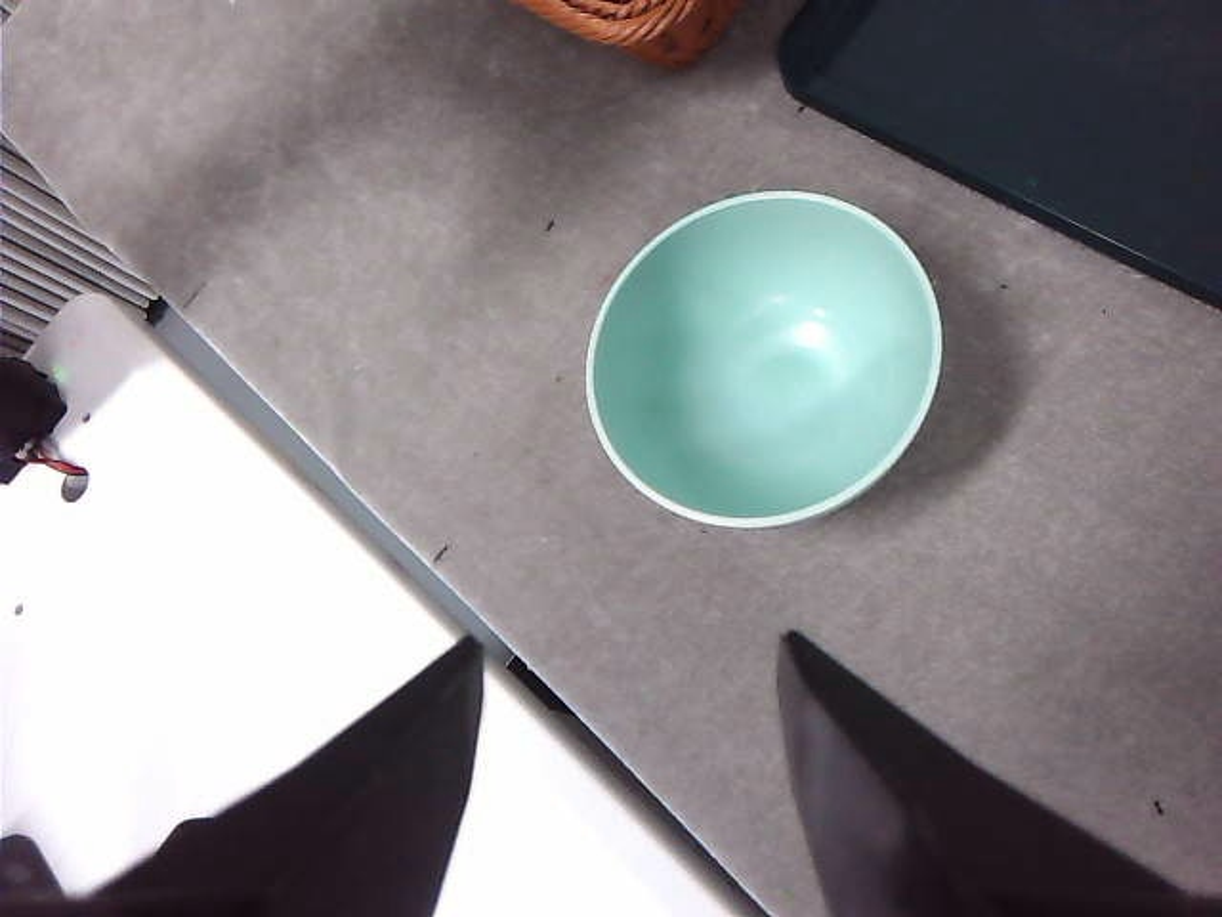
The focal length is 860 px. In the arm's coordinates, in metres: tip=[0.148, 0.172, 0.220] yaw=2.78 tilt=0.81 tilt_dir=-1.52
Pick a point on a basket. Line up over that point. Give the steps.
Basket: at (669, 33)
Going straight down, the gripper lands at: (848, 730)
Offset right in the picture ≈ -0.044 m
Offset up in the picture ≈ 0.278 m
Picture right, in the arm's axes = (cos(yaw), sin(yaw)) = (cos(2.78), sin(2.78)) = (-0.935, 0.354)
Picture up, in the arm's axes = (-sin(yaw), cos(yaw)) = (-0.354, -0.935)
Move = offset right × picture right + offset up × picture up = -0.044 × (-0.935, 0.354) + 0.278 × (-0.354, -0.935) = (-0.057, -0.276) m
New position = tip + move = (0.148, 0.172) + (-0.057, -0.276) = (0.091, -0.104) m
Length of the move = √((-0.057)² + (-0.276)²) = 0.282 m
Lined up already (within 0.02 m)? 0.282 ≥ 0.02, so no
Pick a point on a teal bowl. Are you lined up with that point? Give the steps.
Teal bowl: at (766, 342)
Going straight down, the gripper lands at: (848, 730)
Offset right in the picture ≈ -0.017 m
Offset up in the picture ≈ 0.144 m
Picture right, in the arm's axes = (cos(yaw), sin(yaw)) = (cos(2.78), sin(2.78)) = (-0.935, 0.354)
Picture up, in the arm's axes = (-sin(yaw), cos(yaw)) = (-0.354, -0.935)
Move = offset right × picture right + offset up × picture up = -0.017 × (-0.935, 0.354) + 0.144 × (-0.354, -0.935) = (-0.035, -0.141) m
New position = tip + move = (0.148, 0.172) + (-0.035, -0.141) = (0.113, 0.031) m
Length of the move = √((-0.035)² + (-0.141)²) = 0.145 m
Lined up (within 0.02 m)? 0.145 ≥ 0.02, so no
